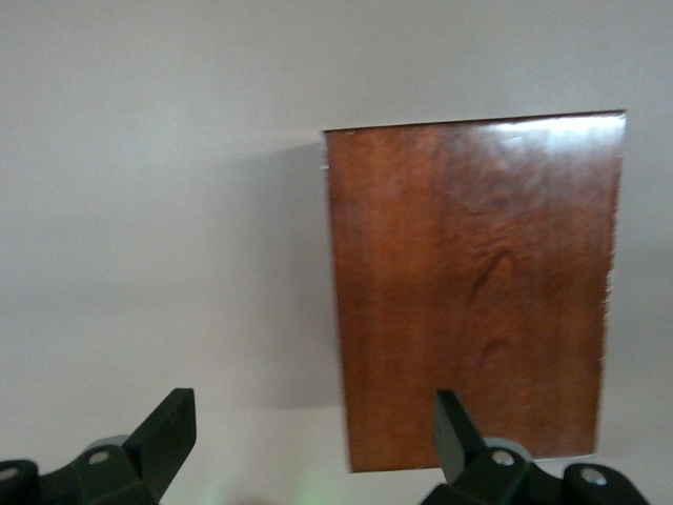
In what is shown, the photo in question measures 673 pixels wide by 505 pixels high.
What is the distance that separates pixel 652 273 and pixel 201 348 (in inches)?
26.80

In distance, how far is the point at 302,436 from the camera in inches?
25.92

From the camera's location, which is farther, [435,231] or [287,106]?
[287,106]

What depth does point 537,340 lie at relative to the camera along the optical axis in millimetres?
388

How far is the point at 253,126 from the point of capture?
54.7cm

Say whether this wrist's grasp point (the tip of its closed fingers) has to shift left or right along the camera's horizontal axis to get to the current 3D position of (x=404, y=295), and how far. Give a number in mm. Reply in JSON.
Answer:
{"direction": "right", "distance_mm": 70}

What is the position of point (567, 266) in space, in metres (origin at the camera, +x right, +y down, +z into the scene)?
(0.208, 0.009, 0.371)

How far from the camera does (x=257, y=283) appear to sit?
1.960 ft

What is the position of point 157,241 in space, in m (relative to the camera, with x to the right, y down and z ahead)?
(-0.263, -0.022, 0.584)

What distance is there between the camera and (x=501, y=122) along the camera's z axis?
0.343 metres

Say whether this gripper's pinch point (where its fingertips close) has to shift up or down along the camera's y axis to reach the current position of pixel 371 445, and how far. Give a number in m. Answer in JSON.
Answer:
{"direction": "down", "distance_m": 0.131}

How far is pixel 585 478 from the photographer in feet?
0.317

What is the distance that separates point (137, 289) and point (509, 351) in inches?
20.09

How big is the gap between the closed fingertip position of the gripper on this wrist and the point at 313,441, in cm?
55.2

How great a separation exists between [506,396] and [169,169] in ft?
1.646

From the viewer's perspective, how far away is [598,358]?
0.392m

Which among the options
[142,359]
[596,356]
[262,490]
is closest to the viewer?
[596,356]

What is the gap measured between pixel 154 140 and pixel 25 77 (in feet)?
0.589

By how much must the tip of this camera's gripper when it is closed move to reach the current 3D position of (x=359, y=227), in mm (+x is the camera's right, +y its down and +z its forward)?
(27, -88, 199)

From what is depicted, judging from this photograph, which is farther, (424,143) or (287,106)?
(287,106)

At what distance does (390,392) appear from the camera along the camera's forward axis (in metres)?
0.402

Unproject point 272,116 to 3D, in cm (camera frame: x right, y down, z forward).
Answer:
(-8.9, -18.8, 54.3)

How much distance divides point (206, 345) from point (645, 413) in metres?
0.699

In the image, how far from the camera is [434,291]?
37.7 centimetres

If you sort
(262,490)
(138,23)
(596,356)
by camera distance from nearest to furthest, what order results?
(596,356), (138,23), (262,490)

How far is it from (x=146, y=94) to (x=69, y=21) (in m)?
0.124

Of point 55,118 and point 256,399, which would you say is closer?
point 55,118
